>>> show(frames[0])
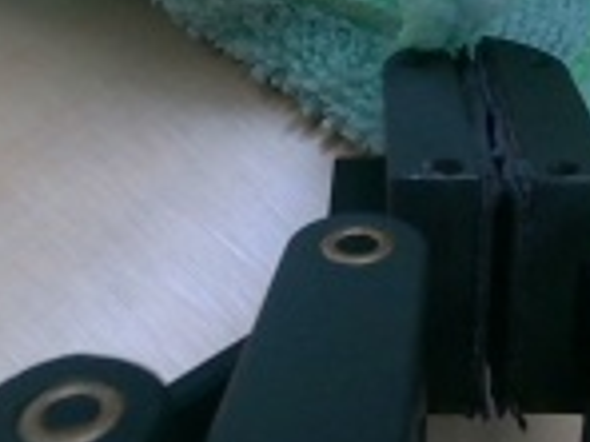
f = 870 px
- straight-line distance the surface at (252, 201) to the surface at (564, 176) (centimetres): 4.6
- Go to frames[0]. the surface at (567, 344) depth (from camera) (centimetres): 7.9
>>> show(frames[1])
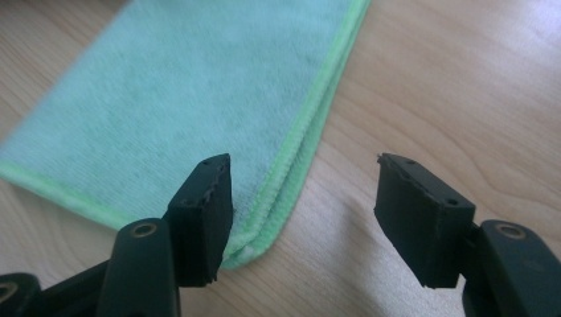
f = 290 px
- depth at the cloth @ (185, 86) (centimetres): 14.2
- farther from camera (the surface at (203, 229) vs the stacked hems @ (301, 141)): stacked hems @ (301, 141)
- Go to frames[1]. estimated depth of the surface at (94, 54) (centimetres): 16.0
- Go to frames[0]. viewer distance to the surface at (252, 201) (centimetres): 11.1
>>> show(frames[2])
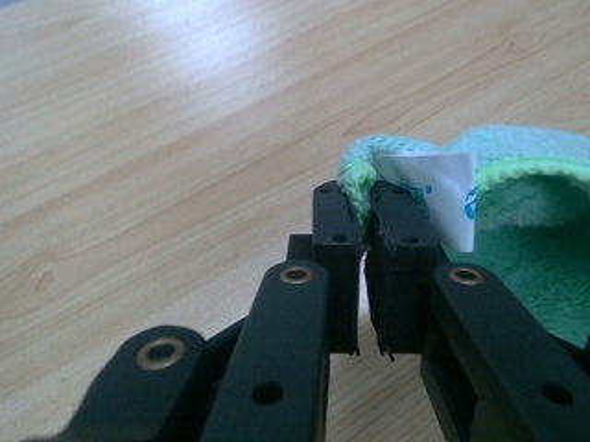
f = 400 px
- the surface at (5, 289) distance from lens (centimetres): 18.4
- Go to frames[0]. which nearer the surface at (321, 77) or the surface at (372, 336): surface at (372, 336)
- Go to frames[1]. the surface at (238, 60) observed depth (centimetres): 15.2
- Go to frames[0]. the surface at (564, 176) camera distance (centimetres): 7.5
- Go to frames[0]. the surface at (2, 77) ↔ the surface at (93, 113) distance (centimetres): 1.3
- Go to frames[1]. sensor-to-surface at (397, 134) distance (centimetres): 13.9
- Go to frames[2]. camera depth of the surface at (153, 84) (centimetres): 23.8
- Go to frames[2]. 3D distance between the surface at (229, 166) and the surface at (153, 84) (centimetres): 7.6
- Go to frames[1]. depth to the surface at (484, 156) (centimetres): 13.4
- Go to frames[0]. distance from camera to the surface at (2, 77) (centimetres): 11.6
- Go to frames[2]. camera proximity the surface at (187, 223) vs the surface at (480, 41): surface at (187, 223)
